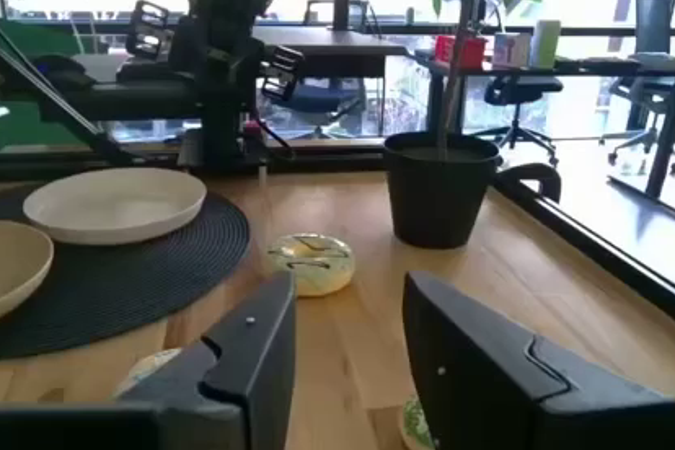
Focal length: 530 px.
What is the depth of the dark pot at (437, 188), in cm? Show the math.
True size ≈ 9.4 cm
Edge pixels: (388, 187), (484, 193)
Size in pixels = √((484 − 388)² + (193 − 187)²) = 96 px
Distance from the camera = focal length × true size ÷ size in pixels = 530 × 9.4 ÷ 96 = 51.9 cm
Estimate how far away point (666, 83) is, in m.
3.194
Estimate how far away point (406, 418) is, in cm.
30.9
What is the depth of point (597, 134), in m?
3.892
